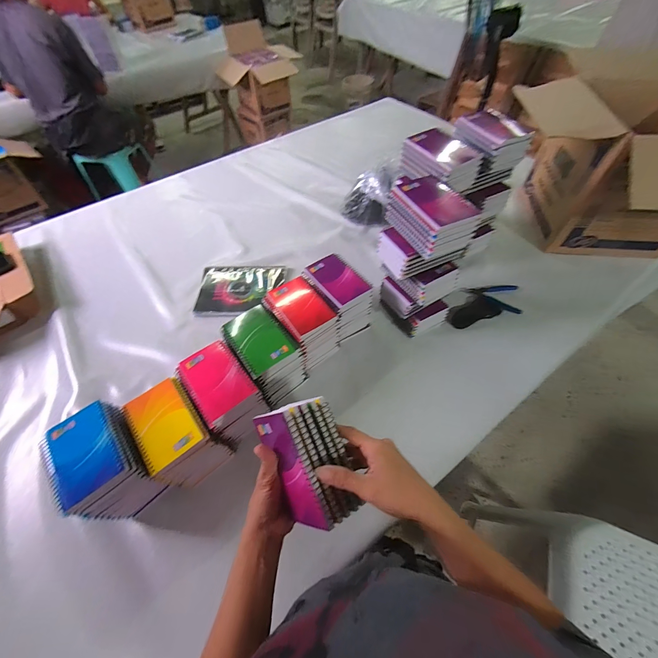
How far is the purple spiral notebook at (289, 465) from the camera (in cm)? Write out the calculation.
Edges: (309, 399), (322, 530)
True size ≈ 14.7 cm
Size in pixels = √((322 - 309)² + (530 - 399)²) = 132 px
Focal length ≈ 300 px
Distance from the camera = focal length × true size / size in pixels = 300 × 14.7 / 132 = 33.4 cm
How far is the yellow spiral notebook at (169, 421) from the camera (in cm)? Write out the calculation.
Edges: (141, 393), (179, 459)
True size ≈ 11.6 cm
Size in pixels = √((179 - 141)² + (459 - 393)²) = 76 px
Distance from the camera = focal length × true size / size in pixels = 300 × 11.6 / 76 = 45.8 cm
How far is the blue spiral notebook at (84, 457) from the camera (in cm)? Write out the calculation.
Edges: (100, 401), (64, 514)
True size ≈ 16.9 cm
Size in pixels = √((100 - 64)² + (514 - 401)²) = 119 px
Distance from the camera = focal length × true size / size in pixels = 300 × 16.9 / 119 = 42.6 cm
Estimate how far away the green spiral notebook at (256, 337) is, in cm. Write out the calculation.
Edges: (241, 313), (278, 364)
True size ≈ 11.3 cm
Size in pixels = √((278 - 241)² + (364 - 313)²) = 63 px
Distance from the camera = focal length × true size / size in pixels = 300 × 11.3 / 63 = 53.8 cm
